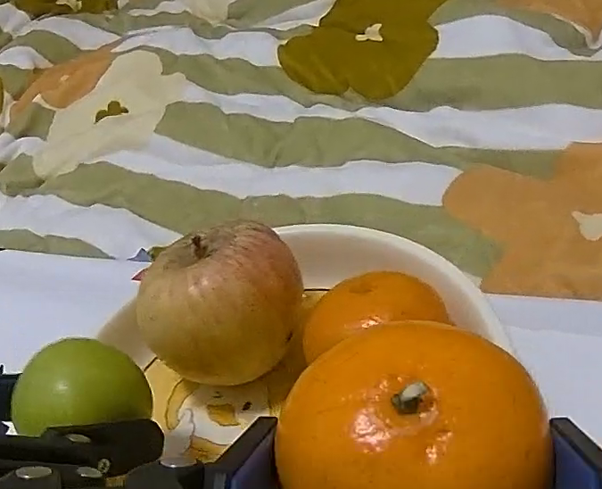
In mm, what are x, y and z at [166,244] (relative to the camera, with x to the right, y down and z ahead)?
(-153, -1, 742)

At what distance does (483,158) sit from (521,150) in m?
0.040

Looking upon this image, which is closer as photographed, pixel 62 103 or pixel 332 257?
pixel 332 257

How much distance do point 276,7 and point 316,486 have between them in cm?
107.0

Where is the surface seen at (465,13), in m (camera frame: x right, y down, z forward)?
(0.203, -0.297, 0.797)

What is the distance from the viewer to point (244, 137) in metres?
0.823

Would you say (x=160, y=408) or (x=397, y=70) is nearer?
(x=160, y=408)

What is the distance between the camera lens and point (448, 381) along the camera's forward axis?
0.114 metres

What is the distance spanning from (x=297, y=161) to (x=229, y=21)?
0.538 meters

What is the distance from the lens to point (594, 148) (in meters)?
0.620

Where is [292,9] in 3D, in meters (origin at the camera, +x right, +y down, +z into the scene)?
(-0.022, -0.389, 1.060)

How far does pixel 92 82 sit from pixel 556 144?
0.752 meters

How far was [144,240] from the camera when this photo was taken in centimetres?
74.9

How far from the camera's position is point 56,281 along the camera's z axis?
0.409 m

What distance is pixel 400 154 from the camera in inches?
27.99

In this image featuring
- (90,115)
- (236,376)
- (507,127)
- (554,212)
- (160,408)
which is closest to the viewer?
(236,376)

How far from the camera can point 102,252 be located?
2.456ft

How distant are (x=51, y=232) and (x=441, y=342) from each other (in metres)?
0.776

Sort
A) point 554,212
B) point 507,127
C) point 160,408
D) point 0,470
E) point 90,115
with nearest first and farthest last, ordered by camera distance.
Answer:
point 0,470 < point 160,408 < point 554,212 < point 507,127 < point 90,115

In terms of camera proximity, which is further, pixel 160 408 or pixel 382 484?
pixel 160 408

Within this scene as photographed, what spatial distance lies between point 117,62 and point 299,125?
0.422 metres

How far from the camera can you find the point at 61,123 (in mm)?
1005

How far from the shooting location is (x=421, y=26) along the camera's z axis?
82.5 cm
